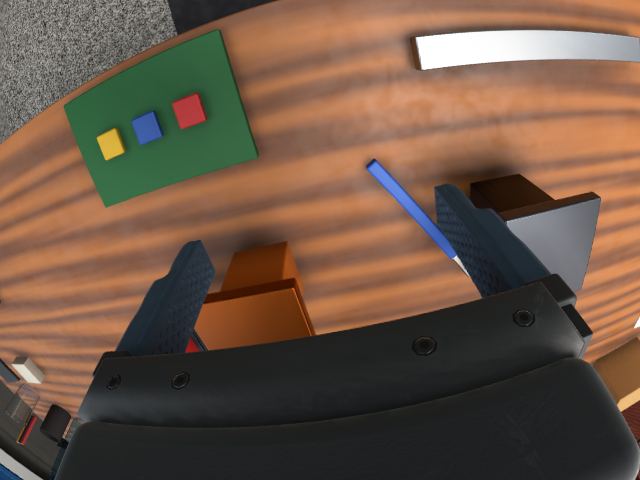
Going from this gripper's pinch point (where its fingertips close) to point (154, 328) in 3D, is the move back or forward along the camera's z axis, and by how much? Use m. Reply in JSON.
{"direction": "back", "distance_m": 0.051}

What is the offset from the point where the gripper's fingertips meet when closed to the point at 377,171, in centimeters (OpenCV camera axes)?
(5.2, -5.7, 13.5)

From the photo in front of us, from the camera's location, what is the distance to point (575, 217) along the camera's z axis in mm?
202

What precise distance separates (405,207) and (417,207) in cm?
1.2

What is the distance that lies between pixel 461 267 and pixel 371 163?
159 mm

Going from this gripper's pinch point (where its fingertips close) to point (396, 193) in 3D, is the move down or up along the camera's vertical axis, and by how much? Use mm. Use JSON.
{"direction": "up", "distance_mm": 39}

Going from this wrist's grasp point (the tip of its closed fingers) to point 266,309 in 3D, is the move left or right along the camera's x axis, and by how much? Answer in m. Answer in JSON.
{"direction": "left", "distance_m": 0.039}

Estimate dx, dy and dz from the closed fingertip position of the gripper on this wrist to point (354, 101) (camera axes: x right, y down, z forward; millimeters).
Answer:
(30, -114, 113)

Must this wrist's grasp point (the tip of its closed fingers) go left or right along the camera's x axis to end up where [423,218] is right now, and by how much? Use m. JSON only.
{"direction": "right", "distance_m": 0.101}

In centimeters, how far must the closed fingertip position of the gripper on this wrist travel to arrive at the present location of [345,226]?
17.7

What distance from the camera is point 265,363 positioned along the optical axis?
6.3 centimetres

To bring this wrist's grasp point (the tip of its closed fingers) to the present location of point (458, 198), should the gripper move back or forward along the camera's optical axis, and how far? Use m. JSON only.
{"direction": "back", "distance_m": 0.027}

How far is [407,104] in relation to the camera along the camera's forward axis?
26.7cm

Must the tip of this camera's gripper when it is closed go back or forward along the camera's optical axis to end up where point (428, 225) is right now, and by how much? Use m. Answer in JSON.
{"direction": "forward", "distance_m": 0.163}

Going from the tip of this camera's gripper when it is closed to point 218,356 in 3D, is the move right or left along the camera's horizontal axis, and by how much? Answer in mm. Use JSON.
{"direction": "left", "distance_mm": 21}

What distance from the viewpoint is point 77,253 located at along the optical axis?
13.40 inches

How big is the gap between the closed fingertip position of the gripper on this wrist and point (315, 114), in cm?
15.8

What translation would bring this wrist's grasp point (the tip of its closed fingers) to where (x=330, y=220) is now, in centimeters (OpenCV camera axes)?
(1.1, -1.5, 17.1)

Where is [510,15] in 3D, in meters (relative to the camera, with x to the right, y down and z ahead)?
(0.172, -0.203, 0.218)
